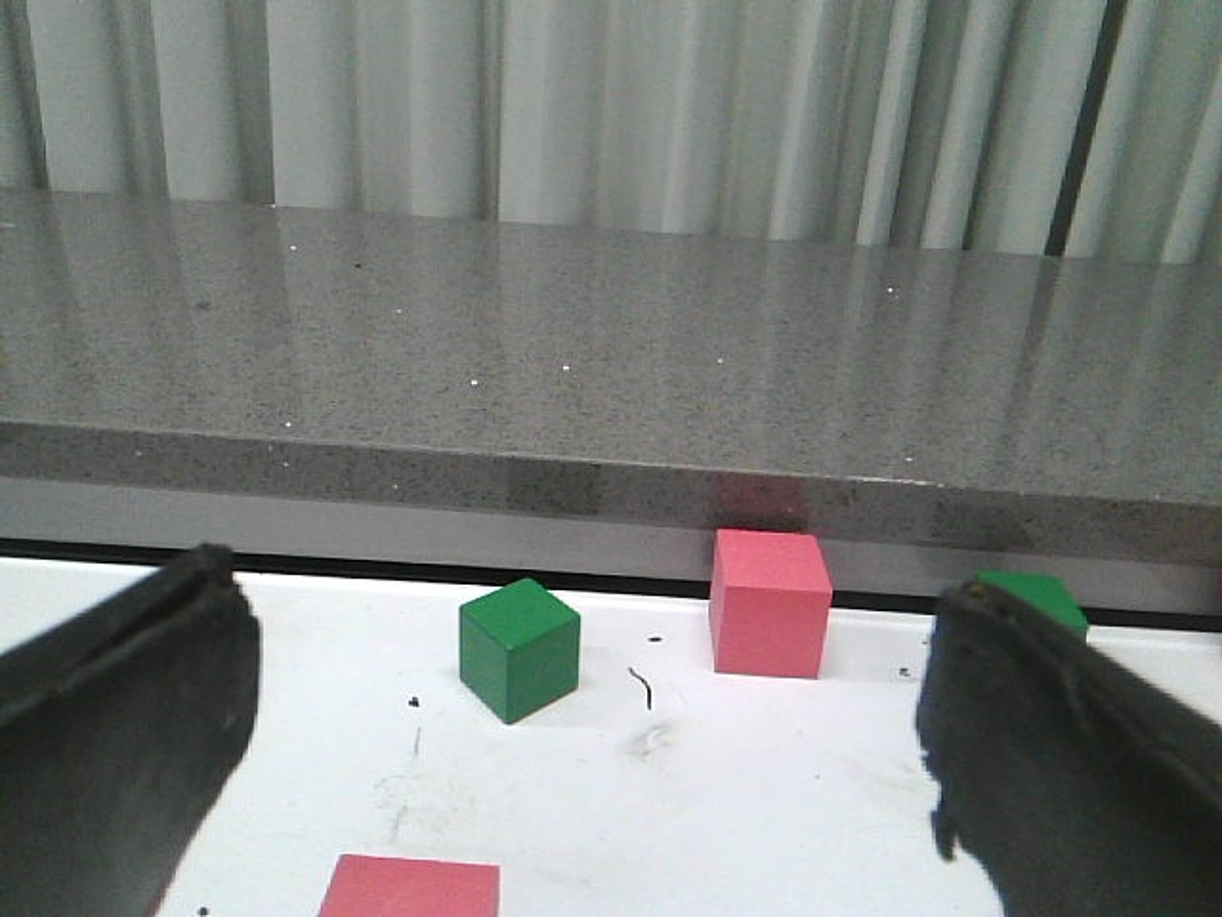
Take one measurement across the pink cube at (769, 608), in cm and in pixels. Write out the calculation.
Real size ≈ 8.1 cm
Edges: (765, 675), (775, 534)
Size in pixels = √((775 − 765)² + (675 − 534)²) = 141 px
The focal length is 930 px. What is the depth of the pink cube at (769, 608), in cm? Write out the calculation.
Distance = focal length × real size / size in pixels = 930 × 8.1 / 141 = 53.4 cm
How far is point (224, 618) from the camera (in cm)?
8.7
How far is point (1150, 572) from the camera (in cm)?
58.4
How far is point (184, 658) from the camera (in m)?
0.082
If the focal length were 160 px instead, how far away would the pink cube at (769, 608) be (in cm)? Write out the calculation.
Distance = focal length × real size / size in pixels = 160 × 8.1 / 141 = 9.2 cm
